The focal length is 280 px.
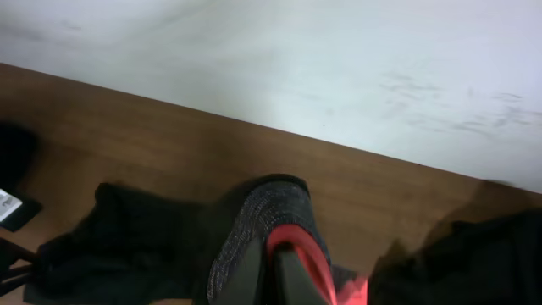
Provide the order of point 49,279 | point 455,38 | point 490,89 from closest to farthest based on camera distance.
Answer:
1. point 455,38
2. point 490,89
3. point 49,279

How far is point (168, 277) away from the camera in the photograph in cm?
43.4

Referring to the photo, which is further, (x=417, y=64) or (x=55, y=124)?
(x=55, y=124)

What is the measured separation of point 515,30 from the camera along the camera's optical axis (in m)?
0.265

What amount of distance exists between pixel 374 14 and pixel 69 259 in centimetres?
55.6

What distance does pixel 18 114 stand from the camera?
59.4 cm

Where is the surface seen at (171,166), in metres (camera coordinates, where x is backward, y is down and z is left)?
(-0.531, 0.028, 0.188)

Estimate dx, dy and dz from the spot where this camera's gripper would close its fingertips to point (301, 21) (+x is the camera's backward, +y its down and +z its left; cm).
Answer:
(-23.0, -18.9, -4.0)

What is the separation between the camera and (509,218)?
16.75 inches

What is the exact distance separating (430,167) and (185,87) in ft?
1.614

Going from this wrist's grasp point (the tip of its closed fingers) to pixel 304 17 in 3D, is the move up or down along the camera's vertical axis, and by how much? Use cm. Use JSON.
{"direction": "up", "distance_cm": 19.2}

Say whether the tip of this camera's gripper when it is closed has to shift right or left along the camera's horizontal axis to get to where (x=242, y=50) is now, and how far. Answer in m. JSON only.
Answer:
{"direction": "left", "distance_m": 0.037}

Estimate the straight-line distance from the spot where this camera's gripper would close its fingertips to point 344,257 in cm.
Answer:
40.2

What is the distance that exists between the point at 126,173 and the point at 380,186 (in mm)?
480

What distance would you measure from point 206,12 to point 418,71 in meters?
0.280

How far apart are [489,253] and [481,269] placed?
2.7 cm

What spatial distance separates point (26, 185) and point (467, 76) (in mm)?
742

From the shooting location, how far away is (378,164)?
0.523 metres

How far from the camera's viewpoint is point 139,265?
439 millimetres

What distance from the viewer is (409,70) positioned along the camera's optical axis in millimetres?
341

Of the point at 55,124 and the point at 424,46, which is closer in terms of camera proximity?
the point at 424,46

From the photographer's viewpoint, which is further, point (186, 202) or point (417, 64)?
point (186, 202)

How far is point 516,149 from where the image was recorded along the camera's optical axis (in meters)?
0.410

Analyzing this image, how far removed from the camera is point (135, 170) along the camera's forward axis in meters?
0.528

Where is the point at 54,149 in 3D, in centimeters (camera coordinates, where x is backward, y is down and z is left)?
(-55.3, -0.5, 43.5)

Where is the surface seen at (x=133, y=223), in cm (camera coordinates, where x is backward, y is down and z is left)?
(-48.1, 12.5, 23.8)

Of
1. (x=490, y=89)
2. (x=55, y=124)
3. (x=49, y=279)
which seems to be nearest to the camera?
(x=490, y=89)
